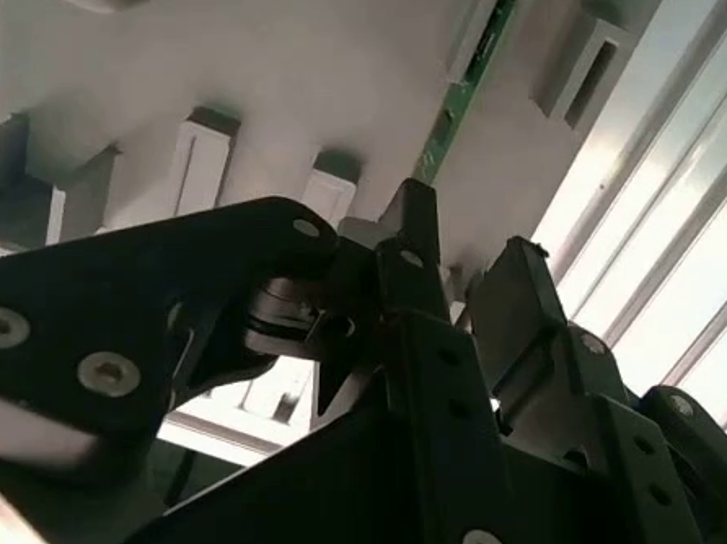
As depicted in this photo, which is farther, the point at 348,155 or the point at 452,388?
the point at 348,155

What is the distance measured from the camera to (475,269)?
0.26 m

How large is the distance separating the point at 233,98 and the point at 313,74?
0.100 feet

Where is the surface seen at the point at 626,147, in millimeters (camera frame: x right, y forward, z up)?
(101, 240, 48)

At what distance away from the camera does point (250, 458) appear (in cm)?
33.4

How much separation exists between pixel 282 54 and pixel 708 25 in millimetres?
149

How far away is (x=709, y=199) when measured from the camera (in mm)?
246

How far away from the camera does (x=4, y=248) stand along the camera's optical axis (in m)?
0.23

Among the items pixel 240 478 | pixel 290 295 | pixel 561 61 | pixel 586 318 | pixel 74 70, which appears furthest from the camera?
pixel 586 318

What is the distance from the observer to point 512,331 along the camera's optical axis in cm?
13.2

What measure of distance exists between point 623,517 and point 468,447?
21 mm

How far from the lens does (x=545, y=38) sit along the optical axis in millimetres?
217

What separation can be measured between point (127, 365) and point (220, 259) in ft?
0.09

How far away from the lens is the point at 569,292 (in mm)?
274

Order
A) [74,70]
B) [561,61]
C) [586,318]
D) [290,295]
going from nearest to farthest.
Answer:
[290,295]
[561,61]
[74,70]
[586,318]

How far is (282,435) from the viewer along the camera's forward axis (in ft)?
1.07

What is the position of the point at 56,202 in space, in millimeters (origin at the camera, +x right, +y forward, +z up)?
(-100, 221, 23)

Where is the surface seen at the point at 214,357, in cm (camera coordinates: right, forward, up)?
(-2.3, 10.5, -1.4)

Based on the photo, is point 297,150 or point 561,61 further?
point 297,150

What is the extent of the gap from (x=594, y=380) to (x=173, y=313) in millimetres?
70

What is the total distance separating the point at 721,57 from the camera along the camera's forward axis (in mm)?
220

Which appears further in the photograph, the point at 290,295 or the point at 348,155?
the point at 348,155
